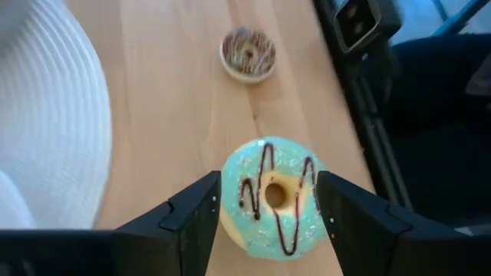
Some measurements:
which direction does the white plate @ 55,111 need to be dragged to reach the blue sprinkled donut @ 273,225, right or left? Right
To put the chocolate sprinkled donut @ 249,50 where the white plate @ 55,111 is, should it go right or left in the photo? Left
Which vertical direction in the frame moves the gripper away from the blue sprinkled donut @ 273,225? Up
Which way, up or down in the image, would the white plate @ 55,111 have to slide to end up at the blue sprinkled donut @ 273,225? Down
As the frame is displayed, does the white plate @ 55,111 sit down or up from the chocolate sprinkled donut @ 249,50? Down
